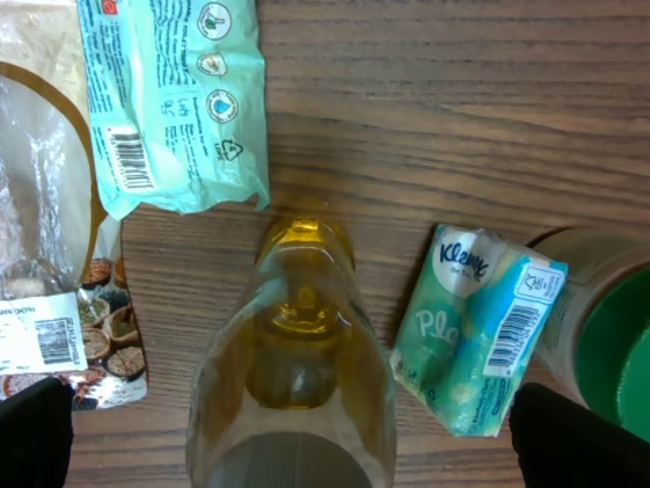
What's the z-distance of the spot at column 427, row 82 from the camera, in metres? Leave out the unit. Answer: 0.194
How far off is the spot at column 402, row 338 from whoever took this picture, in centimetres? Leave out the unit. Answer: 20.0
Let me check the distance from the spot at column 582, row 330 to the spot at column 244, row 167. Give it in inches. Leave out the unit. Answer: 5.4
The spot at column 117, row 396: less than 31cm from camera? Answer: yes
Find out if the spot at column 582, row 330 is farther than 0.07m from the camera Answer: yes
